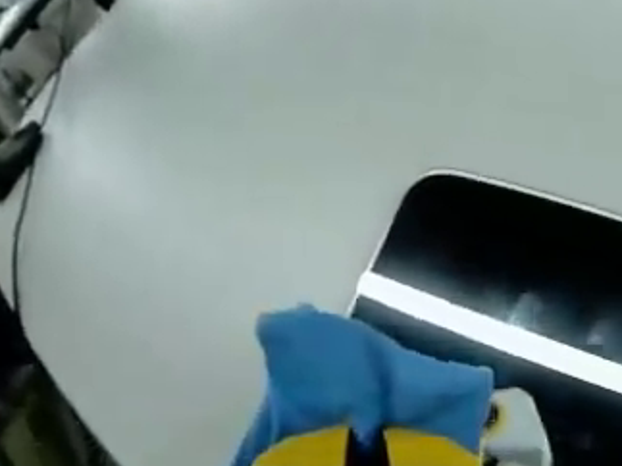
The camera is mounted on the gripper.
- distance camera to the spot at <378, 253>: 6.1 inches
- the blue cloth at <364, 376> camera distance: 4.5 inches
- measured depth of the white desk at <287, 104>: 8.7 inches
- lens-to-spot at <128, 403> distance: 7.0 inches
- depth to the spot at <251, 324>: 6.6 inches
